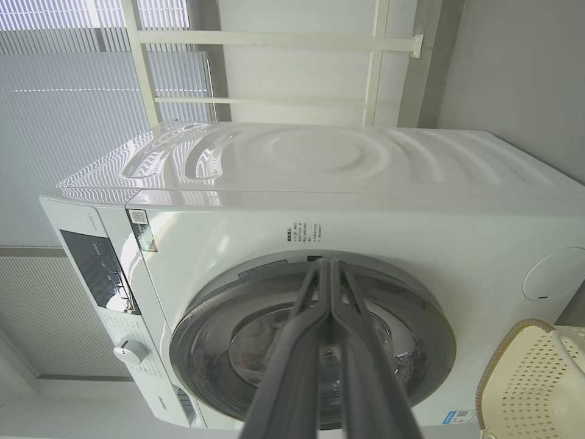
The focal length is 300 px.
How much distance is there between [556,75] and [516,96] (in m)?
0.108

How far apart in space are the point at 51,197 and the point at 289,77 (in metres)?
0.916

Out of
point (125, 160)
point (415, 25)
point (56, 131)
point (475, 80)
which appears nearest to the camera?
point (125, 160)

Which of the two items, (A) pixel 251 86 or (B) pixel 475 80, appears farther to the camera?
(A) pixel 251 86

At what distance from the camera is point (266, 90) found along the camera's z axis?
1130mm

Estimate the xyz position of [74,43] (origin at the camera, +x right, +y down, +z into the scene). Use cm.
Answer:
(-79.9, -64.4, 111.9)

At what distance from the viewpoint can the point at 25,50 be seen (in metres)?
1.137

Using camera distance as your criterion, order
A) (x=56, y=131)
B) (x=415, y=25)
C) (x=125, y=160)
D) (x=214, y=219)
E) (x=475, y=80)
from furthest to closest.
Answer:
(x=56, y=131) → (x=415, y=25) → (x=475, y=80) → (x=125, y=160) → (x=214, y=219)

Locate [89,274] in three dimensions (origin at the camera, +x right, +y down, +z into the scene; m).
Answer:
(-0.288, 0.078, 0.443)

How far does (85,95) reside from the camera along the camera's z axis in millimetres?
1212

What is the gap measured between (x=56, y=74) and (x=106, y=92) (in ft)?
0.626

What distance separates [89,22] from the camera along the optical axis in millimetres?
1077

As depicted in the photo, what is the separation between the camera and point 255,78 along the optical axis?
1107mm

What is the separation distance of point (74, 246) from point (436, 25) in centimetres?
104.0

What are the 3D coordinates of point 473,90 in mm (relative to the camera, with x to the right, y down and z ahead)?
(501, -357, 768)

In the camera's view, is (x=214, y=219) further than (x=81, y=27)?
No

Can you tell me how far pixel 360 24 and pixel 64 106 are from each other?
1.191 metres

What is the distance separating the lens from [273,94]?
44.78 inches

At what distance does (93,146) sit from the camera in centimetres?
131.7

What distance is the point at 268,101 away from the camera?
1136 mm

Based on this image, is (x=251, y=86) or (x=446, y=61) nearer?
(x=446, y=61)

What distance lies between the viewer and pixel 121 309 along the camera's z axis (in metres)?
0.469

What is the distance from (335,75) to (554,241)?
94.4 centimetres
